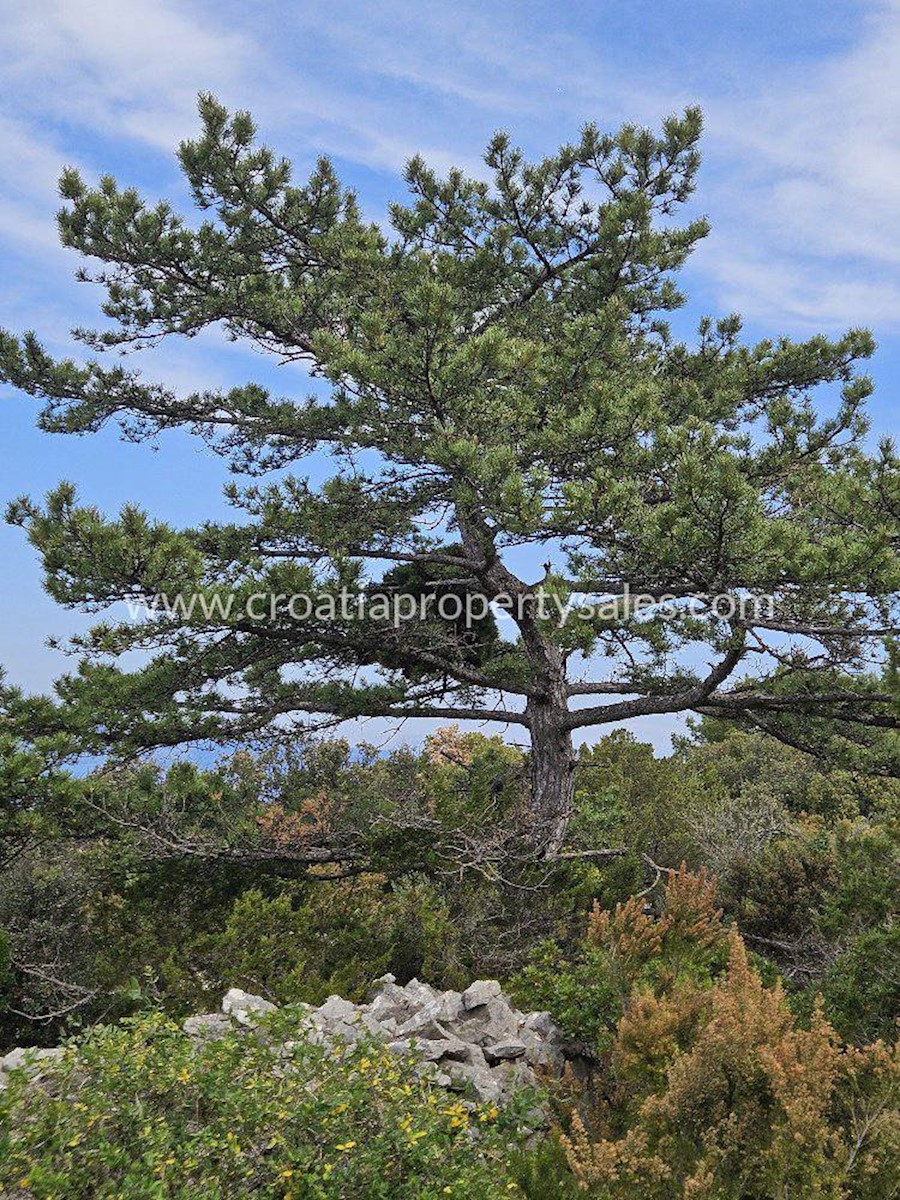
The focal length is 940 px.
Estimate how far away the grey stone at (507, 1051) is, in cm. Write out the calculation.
Opposite edges: (485, 1059), (525, 1045)
Physical size ≈ 24.3 cm
Size in pixels = √((525 − 485)² + (1059 − 1045)²) = 42 px
Distance = focal length × physical size ÷ size in pixels = 940 × 24.3 ÷ 42 = 543.9 cm
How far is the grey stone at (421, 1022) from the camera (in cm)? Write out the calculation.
Opposite edges: (398, 1032), (445, 1033)
Physical size ≈ 27.2 cm
Size in pixels = √((445 − 398)² + (1033 − 1032)²) = 47 px
Distance = focal length × physical size ÷ size in pixels = 940 × 27.2 ÷ 47 = 544.0 cm
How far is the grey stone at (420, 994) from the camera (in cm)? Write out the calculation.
Opposite edges: (409, 1004), (435, 989)
Physical size ≈ 20.1 cm
Size in pixels = √((435 − 409)² + (1004 − 989)²) = 30 px
Distance = focal length × physical size ÷ size in pixels = 940 × 20.1 ÷ 30 = 629.8 cm
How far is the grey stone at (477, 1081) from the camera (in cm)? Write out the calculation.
Opposite edges: (444, 1066), (503, 1094)
Physical size ≈ 34.2 cm
Size in pixels = √((503 − 444)² + (1094 − 1066)²) = 65 px
Distance = focal length × physical size ÷ size in pixels = 940 × 34.2 ÷ 65 = 494.6 cm
